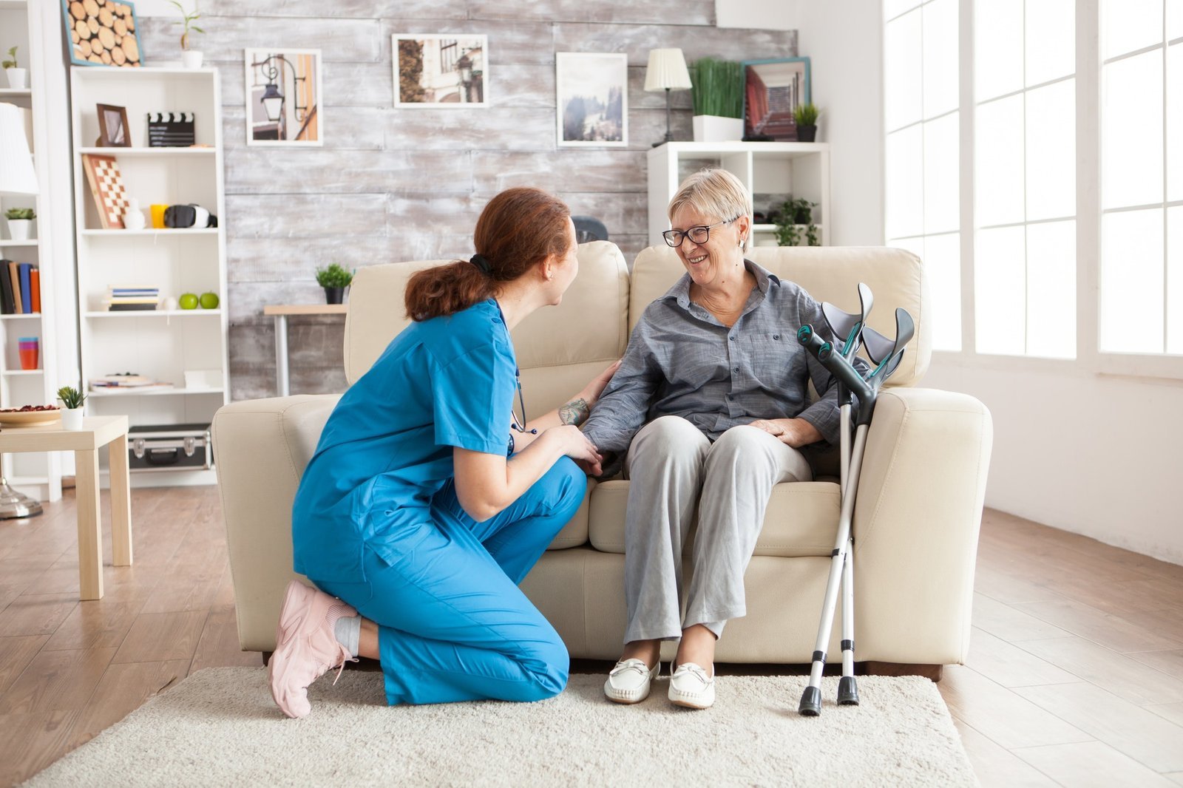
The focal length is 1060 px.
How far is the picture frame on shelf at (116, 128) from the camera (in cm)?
499.6
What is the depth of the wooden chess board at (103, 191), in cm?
502.7
